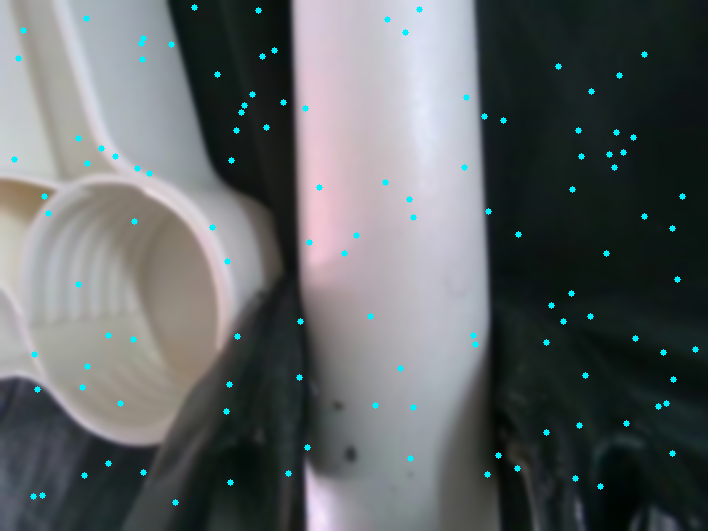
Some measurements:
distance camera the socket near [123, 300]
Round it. It's roughly 12 cm from the lens.
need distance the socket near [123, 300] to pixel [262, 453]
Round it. Best guess: 7 cm.
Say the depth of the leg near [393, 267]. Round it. About 7 cm from the camera.
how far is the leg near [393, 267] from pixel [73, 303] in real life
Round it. Roughly 8 cm.
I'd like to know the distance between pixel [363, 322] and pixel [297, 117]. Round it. I get 4 cm.
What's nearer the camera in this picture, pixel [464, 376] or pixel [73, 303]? It's pixel [464, 376].
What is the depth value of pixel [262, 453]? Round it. About 6 cm from the camera.
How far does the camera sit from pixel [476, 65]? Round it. Approximately 8 cm.
